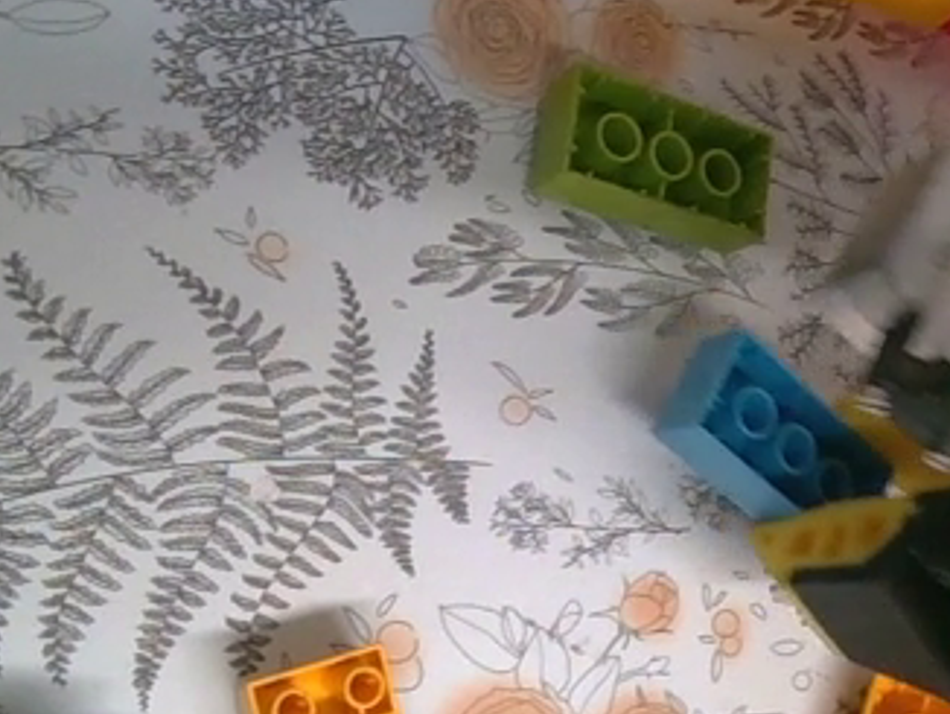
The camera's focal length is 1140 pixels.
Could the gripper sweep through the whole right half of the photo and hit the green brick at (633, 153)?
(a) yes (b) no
a
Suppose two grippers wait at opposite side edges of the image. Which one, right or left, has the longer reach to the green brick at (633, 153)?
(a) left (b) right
a
